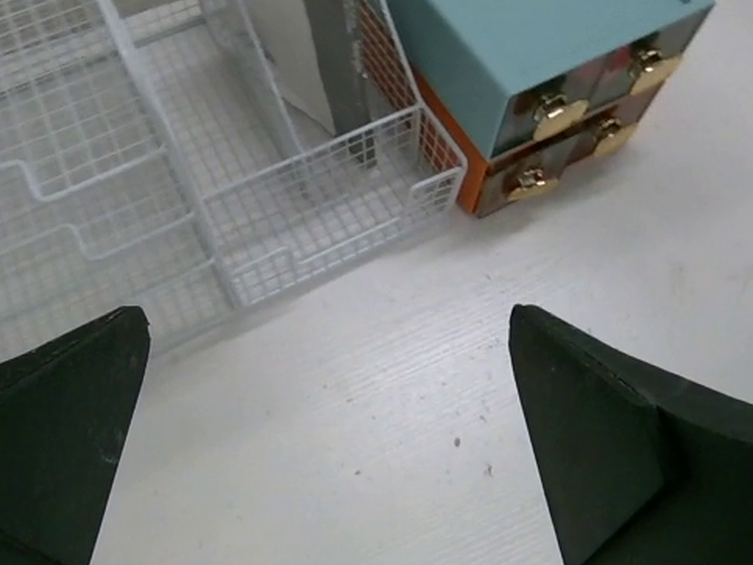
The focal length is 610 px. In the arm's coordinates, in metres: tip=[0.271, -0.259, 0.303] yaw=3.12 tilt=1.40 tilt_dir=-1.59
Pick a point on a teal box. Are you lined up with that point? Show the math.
Teal box: pixel (538, 13)
Spot straight below the gripper: (348, 489)
Gap right in the image ≈ 0.127 m
Gap up in the image ≈ 0.265 m
Image right, in the arm's axes = (cos(yaw), sin(yaw)) = (cos(3.12), sin(3.12)) = (-1.000, 0.022)
Image up, in the arm's axes = (-sin(yaw), cos(yaw)) = (-0.022, -1.000)
Move = gap right × image right + gap up × image up = 0.127 × (-1.000, 0.022) + 0.265 × (-0.022, -1.000) = (-0.133, -0.262) m
Target = tip + move = (0.271, -0.259) + (-0.133, -0.262) = (0.138, -0.521) m
Length of the move = √((-0.133)² + (-0.262)²) = 0.294 m
Lined up (within 0.02 m)? 0.294 ≥ 0.02, so no
